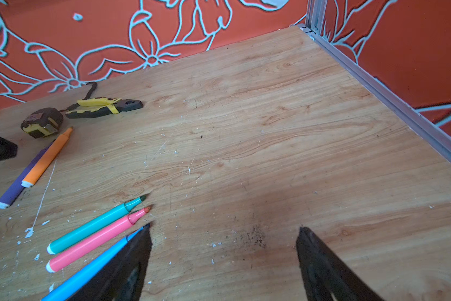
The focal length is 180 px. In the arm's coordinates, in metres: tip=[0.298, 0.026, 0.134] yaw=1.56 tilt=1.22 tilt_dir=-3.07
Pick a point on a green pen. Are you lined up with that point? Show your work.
Green pen: at (94, 225)
Where the gripper would land, going straight down: (248, 271)
Error right in the picture ≈ -0.189 m
Error up in the picture ≈ 0.050 m
Picture right, in the arm's axes = (cos(yaw), sin(yaw)) = (cos(1.56), sin(1.56)) = (0.011, 1.000)
Picture up, in the arm's axes = (-sin(yaw), cos(yaw)) = (-1.000, 0.011)
Move = error right × picture right + error up × picture up = -0.189 × (0.011, 1.000) + 0.050 × (-1.000, 0.011) = (-0.052, -0.188) m
Target = tip + move = (0.298, 0.026) + (-0.052, -0.188) = (0.246, -0.162) m
Length of the move = √((-0.052)² + (-0.188)²) = 0.195 m
Lined up (within 0.02 m)? 0.195 ≥ 0.02, so no
